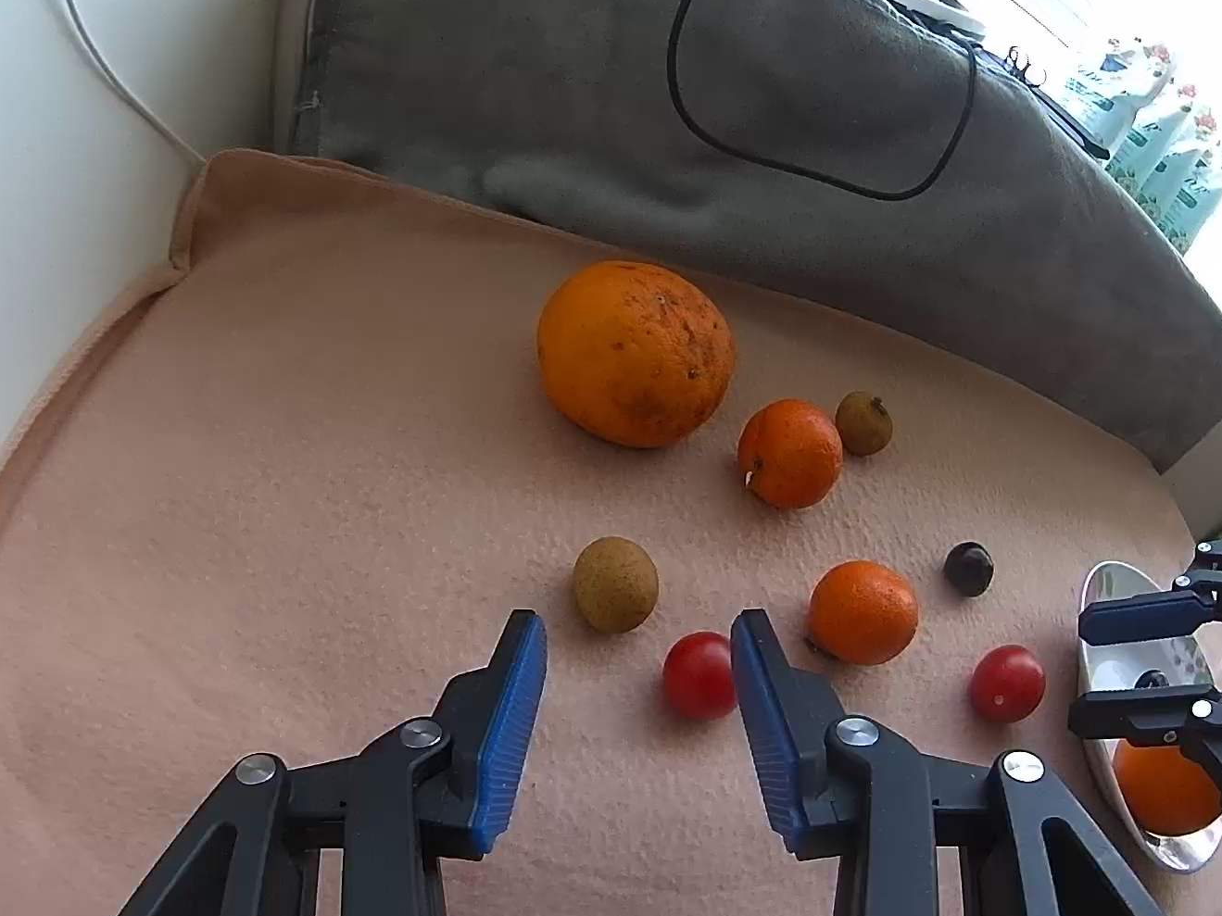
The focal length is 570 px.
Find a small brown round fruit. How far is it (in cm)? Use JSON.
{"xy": [616, 583], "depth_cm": 15.4}
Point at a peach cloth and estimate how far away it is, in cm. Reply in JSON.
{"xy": [292, 504], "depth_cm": 15.1}
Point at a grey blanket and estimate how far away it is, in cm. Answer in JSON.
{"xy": [488, 44], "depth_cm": 20.9}
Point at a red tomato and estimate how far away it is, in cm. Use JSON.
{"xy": [699, 663], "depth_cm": 14.6}
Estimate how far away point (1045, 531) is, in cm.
27.9
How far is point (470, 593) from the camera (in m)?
0.155
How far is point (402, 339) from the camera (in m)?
0.209
